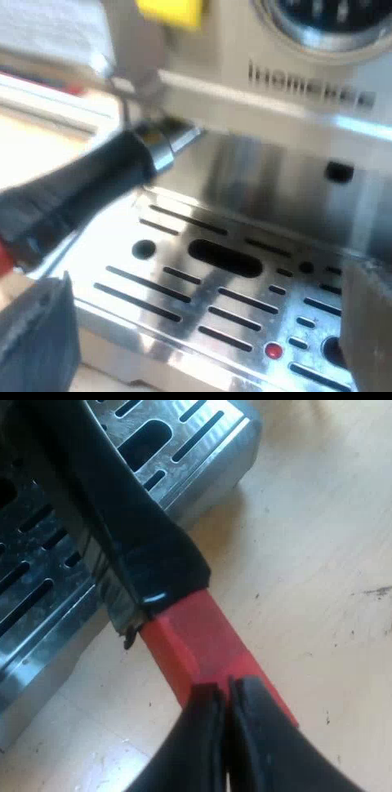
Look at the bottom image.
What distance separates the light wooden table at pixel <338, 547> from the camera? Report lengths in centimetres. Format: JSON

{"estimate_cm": 42.9}

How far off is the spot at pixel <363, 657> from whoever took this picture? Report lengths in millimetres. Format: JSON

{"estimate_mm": 388}

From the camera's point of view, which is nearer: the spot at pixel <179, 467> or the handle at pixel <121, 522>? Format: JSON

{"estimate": "handle at pixel <121, 522>"}

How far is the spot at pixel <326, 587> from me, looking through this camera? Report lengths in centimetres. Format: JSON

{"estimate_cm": 40.5}

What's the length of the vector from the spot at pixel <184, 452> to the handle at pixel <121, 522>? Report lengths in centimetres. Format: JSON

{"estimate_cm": 20.7}

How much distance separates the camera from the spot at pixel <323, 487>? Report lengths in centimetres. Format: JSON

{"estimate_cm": 45.3}

